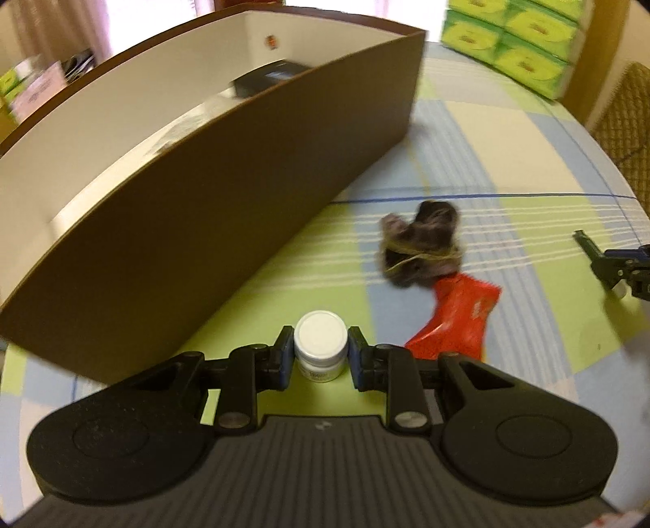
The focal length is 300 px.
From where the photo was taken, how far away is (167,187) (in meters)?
0.105

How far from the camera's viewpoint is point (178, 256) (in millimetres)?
131

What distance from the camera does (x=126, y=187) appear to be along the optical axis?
8.9 cm

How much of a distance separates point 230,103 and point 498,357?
0.330m

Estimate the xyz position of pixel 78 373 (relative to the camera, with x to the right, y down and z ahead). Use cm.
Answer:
(-12.1, 5.7, 10.5)

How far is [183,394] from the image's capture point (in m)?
0.068

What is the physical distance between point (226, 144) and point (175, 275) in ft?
0.221

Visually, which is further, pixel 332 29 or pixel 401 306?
pixel 332 29

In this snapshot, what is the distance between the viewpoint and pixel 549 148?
29.6 cm

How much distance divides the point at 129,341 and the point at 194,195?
8.4cm

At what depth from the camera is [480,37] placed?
39.7cm

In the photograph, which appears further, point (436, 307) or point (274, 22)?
point (274, 22)

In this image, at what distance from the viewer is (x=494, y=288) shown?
0.178 metres

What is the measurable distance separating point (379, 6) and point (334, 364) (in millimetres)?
1466

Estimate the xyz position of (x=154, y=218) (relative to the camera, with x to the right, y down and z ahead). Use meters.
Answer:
(-0.068, -0.017, 0.107)

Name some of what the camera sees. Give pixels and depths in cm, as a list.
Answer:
- long brown box [227, 227]: 15.0 cm
- small white jar [321, 345]: 12.5 cm
- dark scrunchie [422, 247]: 17.4 cm
- red candy wrapper [459, 321]: 15.7 cm

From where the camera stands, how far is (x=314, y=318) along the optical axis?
5.23 inches

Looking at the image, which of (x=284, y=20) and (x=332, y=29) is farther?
(x=284, y=20)
